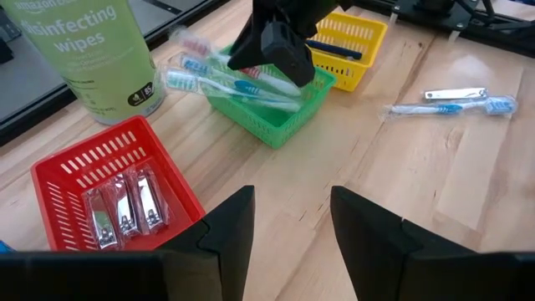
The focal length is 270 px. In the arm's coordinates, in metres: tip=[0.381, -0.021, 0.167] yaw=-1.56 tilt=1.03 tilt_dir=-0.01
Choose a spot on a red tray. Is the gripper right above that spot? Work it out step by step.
Red tray: at (109, 185)
Spot straight below the gripper: (275, 294)
Offset right in the picture ≈ -0.186 m
Offset up in the picture ≈ 0.108 m
Picture right, in the arm's axes = (cos(yaw), sin(yaw)) = (cos(-1.56), sin(-1.56)) = (0.011, -1.000)
Picture up, in the arm's axes = (-sin(yaw), cos(yaw)) = (1.000, 0.011)
Move = offset right * picture right + offset up * picture up = -0.186 * (0.011, -1.000) + 0.108 * (1.000, 0.011) = (0.106, 0.187) m
New position = tip + move = (0.381, -0.021) + (0.106, 0.187) = (0.487, 0.166) m
Length of the move = sqrt(0.106^2 + 0.187^2) = 0.215 m
Lined up (within 0.02 m)? 0.215 >= 0.02, so no
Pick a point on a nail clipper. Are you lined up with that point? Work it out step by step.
Nail clipper: at (456, 94)
Spot straight below the gripper: (275, 294)
Offset right in the picture ≈ 0.256 m
Offset up in the picture ≈ 0.249 m
Picture right, in the arm's axes = (cos(yaw), sin(yaw)) = (cos(-1.56), sin(-1.56)) = (0.011, -1.000)
Picture up, in the arm's axes = (-sin(yaw), cos(yaw)) = (1.000, 0.011)
Move = offset right * picture right + offset up * picture up = 0.256 * (0.011, -1.000) + 0.249 * (1.000, 0.011) = (0.252, -0.253) m
New position = tip + move = (0.381, -0.021) + (0.252, -0.253) = (0.633, -0.274) m
Length of the move = sqrt(0.252^2 + (-0.253)^2) = 0.357 m
Lined up (within 0.02 m)? 0.357 >= 0.02, so no
